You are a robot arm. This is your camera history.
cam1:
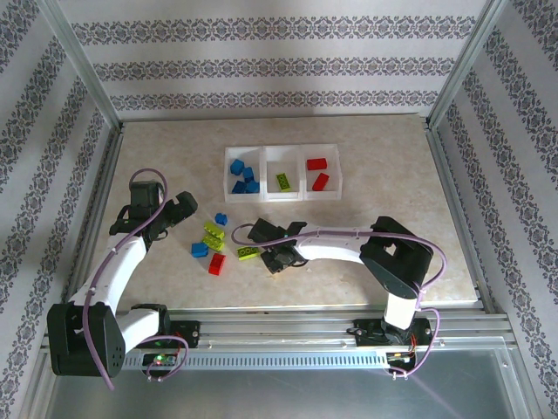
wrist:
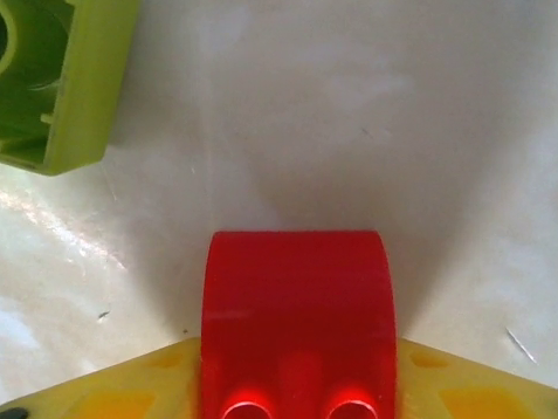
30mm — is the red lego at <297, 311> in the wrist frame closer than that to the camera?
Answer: no
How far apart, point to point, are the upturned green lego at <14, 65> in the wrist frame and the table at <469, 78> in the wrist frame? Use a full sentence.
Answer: The segment joining the upturned green lego at <14, 65> in the wrist frame and the table at <469, 78> in the wrist frame has a length of 75mm.
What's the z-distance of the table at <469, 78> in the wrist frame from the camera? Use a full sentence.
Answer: The estimated depth of the table at <469, 78> in the wrist frame from the camera is 83mm.
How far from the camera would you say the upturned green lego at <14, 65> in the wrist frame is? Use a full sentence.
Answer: The estimated depth of the upturned green lego at <14, 65> in the wrist frame from the camera is 67mm.
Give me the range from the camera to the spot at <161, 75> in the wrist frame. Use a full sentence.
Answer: Relative to the camera, the spot at <161, 75> in the wrist frame sits at a depth of 83mm.
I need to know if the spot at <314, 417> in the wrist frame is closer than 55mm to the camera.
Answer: no
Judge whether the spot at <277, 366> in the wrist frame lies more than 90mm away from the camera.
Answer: no
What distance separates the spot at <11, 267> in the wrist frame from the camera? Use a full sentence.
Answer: The image puts the spot at <11, 267> in the wrist frame at a depth of 92mm.
